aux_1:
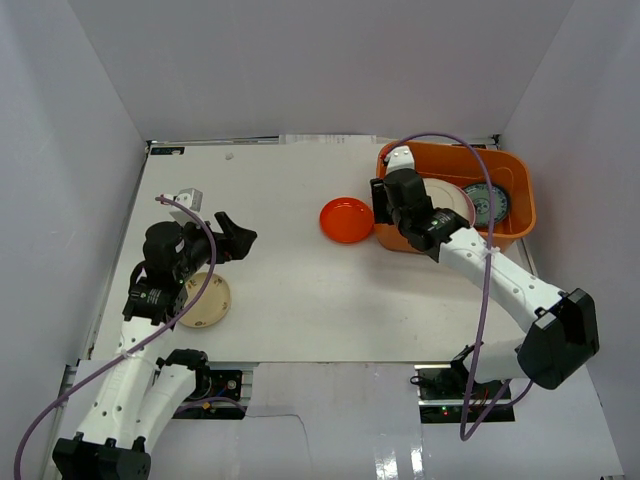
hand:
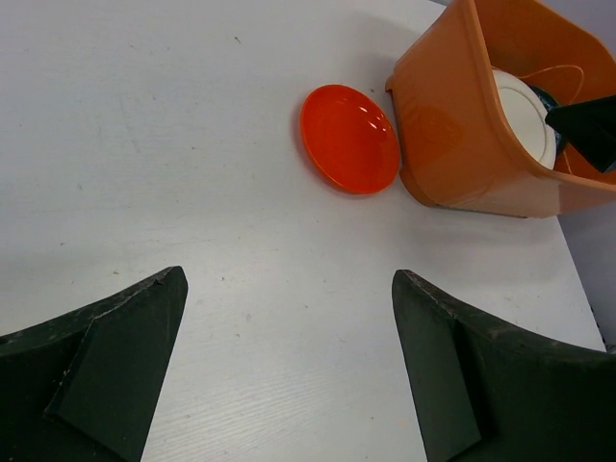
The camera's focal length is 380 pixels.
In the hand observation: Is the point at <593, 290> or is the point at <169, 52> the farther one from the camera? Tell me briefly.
Looks like the point at <593, 290>.
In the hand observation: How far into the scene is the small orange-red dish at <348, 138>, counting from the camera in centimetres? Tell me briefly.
Estimated at 48.8 cm.
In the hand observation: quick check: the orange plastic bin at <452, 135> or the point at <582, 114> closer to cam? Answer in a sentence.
The point at <582, 114> is closest.
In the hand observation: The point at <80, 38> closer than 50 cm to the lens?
Yes
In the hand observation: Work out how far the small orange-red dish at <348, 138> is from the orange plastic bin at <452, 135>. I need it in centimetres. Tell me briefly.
Straight line: 12.6 cm.
